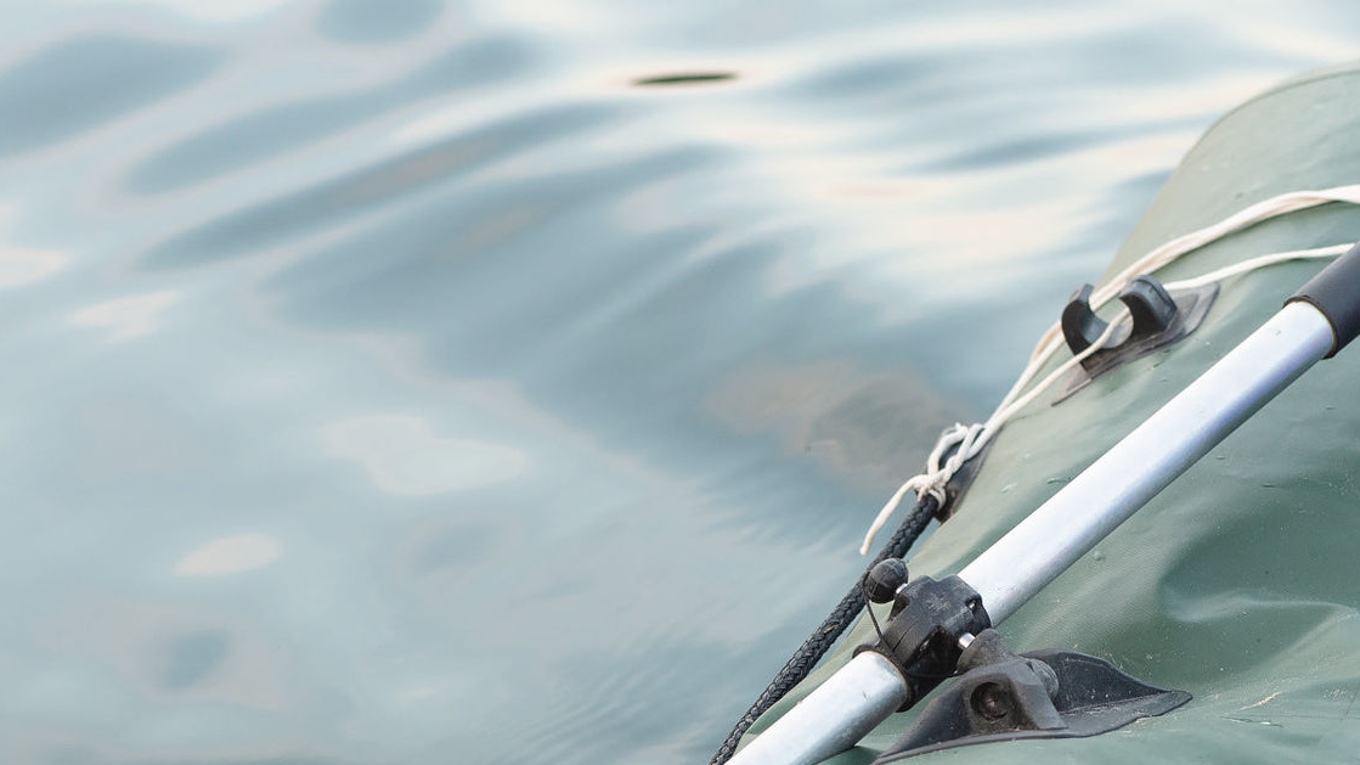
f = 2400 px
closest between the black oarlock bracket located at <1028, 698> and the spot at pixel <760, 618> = the black oarlock bracket located at <1028, 698>
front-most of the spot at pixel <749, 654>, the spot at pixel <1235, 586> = the spot at pixel <1235, 586>
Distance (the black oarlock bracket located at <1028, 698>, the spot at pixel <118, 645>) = 3.9 feet
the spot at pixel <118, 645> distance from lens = 7.1 feet
